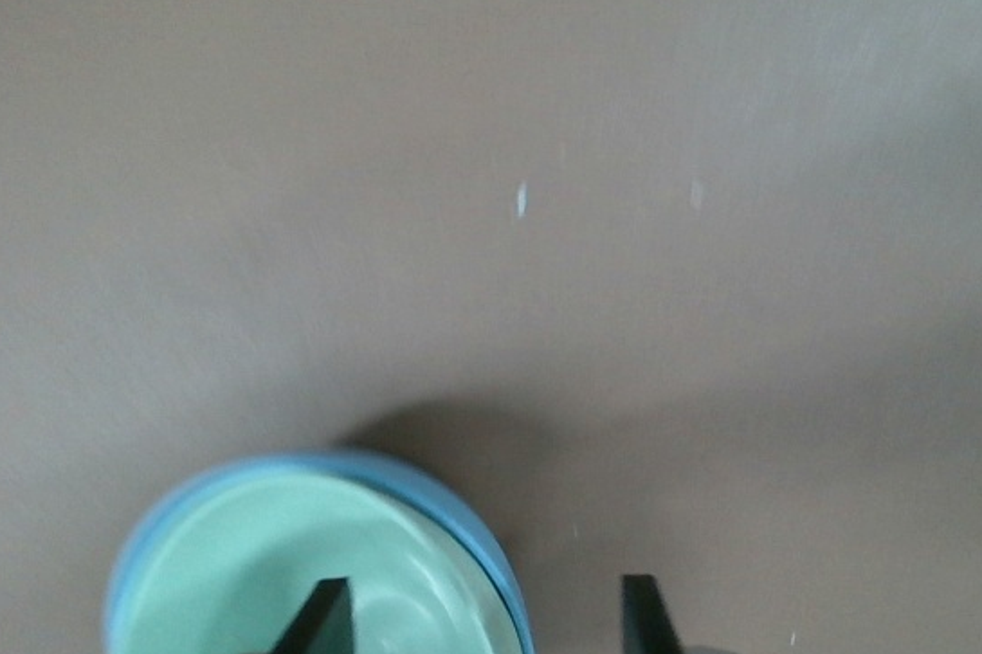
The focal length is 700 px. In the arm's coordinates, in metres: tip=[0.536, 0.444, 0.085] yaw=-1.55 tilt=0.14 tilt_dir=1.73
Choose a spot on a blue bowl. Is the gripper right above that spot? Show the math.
Blue bowl: pixel (483, 550)
Going straight down, the gripper lands at: (530, 492)
Error right in the picture: about -0.006 m
Error up in the picture: about 0.001 m
Picture right, in the arm's axes = (cos(yaw), sin(yaw)) = (cos(-1.55), sin(-1.55)) = (0.021, -1.000)
Picture up, in the arm's axes = (-sin(yaw), cos(yaw)) = (1.000, 0.021)
Move = error right * picture right + error up * picture up = -0.006 * (0.021, -1.000) + 0.001 * (1.000, 0.021) = (0.001, 0.006) m
New position = tip + move = (0.536, 0.444) + (0.001, 0.006) = (0.537, 0.450) m
Distance to move = sqrt(0.001^2 + 0.006^2) = 0.006 m
Lined up (within 0.02 m)? 0.006 < 0.02, so yes
